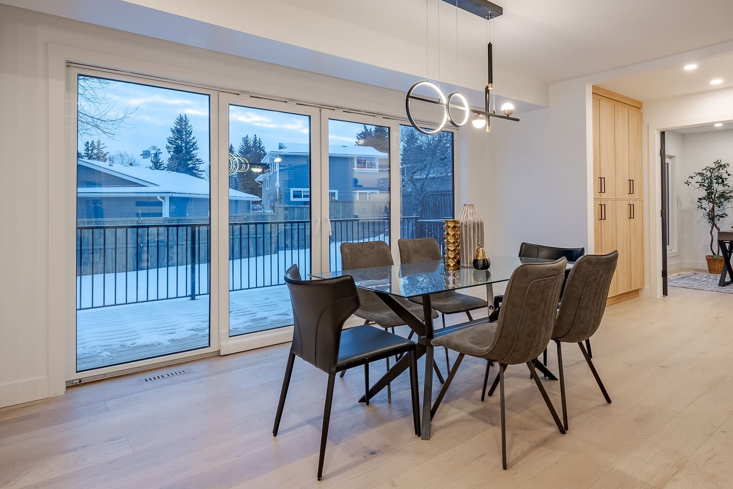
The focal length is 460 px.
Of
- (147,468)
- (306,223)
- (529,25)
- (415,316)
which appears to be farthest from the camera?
(306,223)

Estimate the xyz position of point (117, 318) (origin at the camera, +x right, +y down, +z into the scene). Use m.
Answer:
(-2.11, 0.62, 4.25)

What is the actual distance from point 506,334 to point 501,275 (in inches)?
30.2

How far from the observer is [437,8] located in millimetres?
2927

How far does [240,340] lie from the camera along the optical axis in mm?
3927

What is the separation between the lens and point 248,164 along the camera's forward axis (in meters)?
4.00

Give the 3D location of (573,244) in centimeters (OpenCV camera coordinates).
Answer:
(220, 0, 463)

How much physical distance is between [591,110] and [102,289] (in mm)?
4925

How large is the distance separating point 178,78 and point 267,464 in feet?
8.98

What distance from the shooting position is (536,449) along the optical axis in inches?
86.0

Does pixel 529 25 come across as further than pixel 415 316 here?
Yes

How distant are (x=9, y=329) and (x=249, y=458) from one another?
179 cm

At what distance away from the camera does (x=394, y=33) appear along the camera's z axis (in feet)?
11.3

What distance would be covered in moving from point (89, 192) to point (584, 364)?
3757mm

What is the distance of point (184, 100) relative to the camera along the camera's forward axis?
145 inches

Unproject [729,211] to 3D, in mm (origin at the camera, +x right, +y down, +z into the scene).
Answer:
(5948, -543, 6846)

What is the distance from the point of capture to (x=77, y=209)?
3.33 m

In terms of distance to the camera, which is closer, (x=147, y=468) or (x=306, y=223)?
(x=147, y=468)

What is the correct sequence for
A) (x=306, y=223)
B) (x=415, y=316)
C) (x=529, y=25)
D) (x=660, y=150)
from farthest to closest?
(x=660, y=150) → (x=306, y=223) → (x=529, y=25) → (x=415, y=316)

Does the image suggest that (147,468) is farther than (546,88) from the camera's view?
No

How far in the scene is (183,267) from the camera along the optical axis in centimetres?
384

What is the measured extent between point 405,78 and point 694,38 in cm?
236

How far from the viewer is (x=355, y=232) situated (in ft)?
15.3
